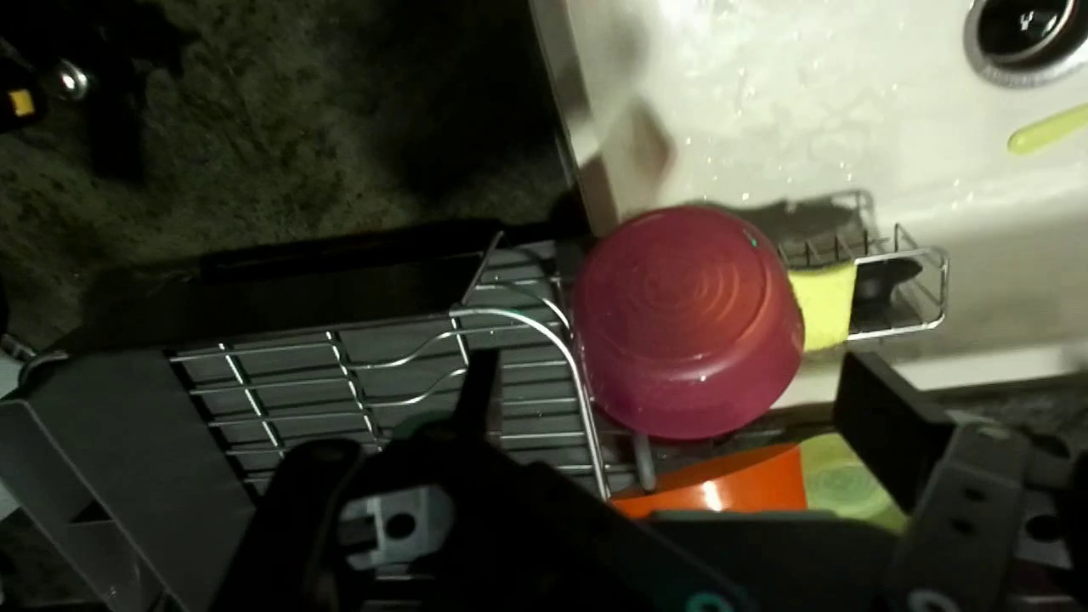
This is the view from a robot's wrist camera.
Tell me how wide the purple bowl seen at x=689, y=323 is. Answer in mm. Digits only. 96
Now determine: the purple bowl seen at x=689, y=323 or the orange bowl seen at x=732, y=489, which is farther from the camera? orange bowl
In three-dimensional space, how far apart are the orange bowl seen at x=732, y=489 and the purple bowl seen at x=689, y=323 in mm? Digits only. 128
